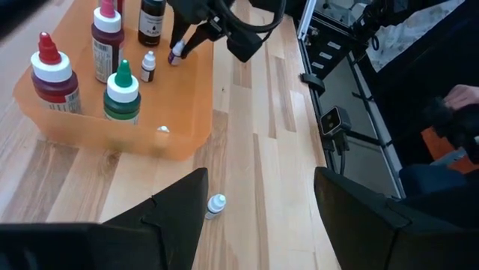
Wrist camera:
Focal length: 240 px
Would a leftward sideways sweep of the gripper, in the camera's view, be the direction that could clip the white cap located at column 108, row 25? yes
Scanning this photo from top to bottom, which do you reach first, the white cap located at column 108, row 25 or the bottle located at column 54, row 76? the white cap
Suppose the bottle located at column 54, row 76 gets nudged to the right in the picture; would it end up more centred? yes
